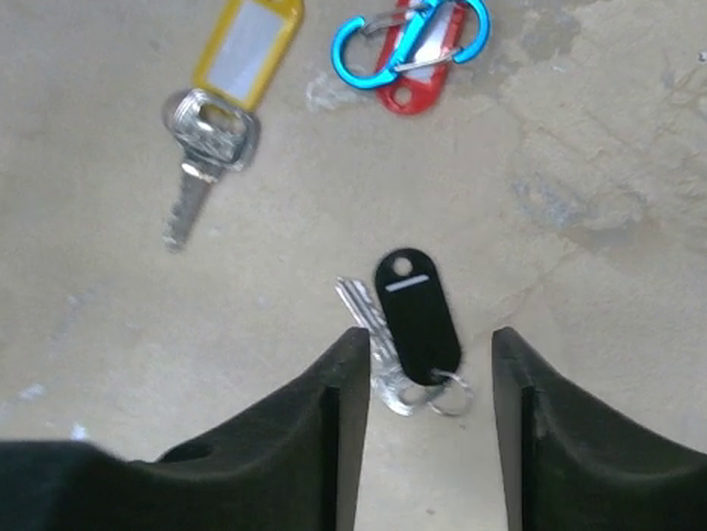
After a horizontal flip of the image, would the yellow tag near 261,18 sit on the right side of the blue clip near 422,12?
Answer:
yes
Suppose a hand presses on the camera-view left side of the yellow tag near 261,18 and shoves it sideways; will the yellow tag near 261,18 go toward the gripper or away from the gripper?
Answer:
toward the gripper
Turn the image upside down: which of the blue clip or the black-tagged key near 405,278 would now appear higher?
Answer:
the black-tagged key
